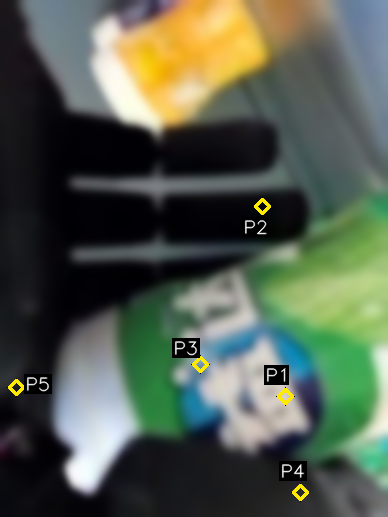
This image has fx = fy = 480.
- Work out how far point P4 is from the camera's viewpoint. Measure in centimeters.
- 7.0 centimeters from the camera.
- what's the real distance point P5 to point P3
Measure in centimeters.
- About 2.8 centimeters apart.
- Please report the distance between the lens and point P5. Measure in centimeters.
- The depth is 6.6 centimeters.
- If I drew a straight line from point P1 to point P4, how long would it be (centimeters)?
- Roughly 1.3 centimeters.
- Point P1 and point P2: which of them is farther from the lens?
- It's point P2.
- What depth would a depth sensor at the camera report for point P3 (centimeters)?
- I'd say 7.8 centimeters.
